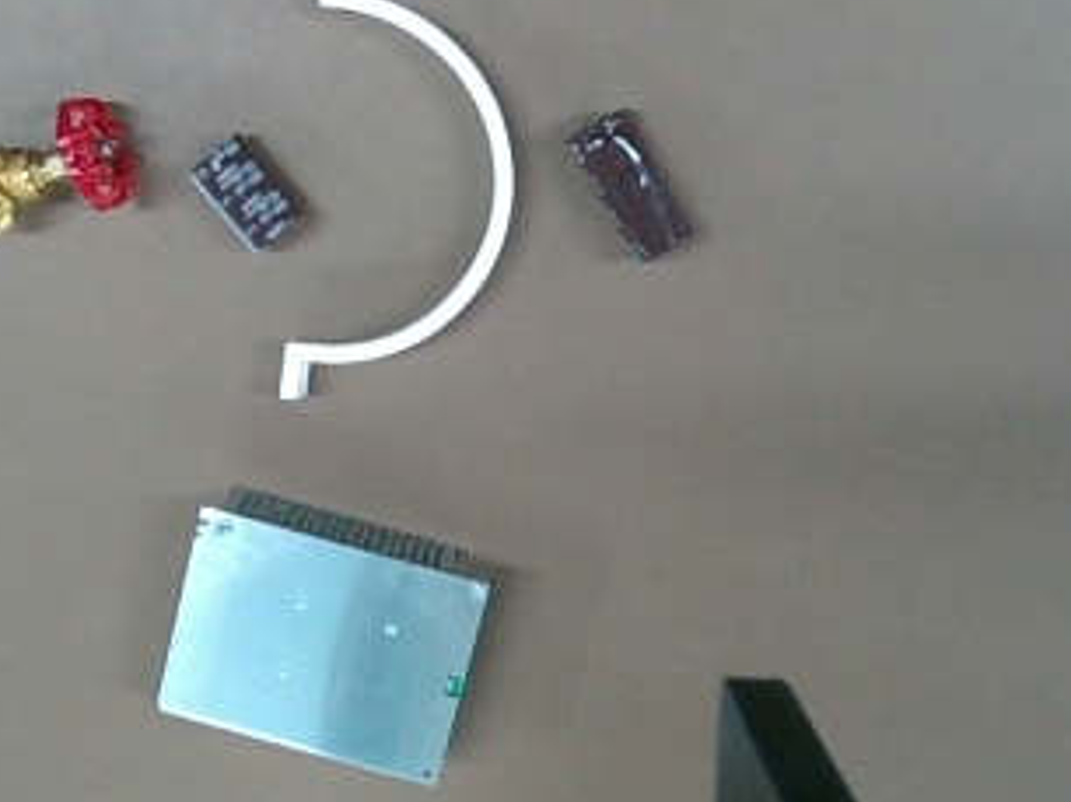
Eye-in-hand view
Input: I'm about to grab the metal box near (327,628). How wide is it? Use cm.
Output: 12.9cm.
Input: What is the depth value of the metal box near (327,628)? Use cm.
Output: 59.4cm.
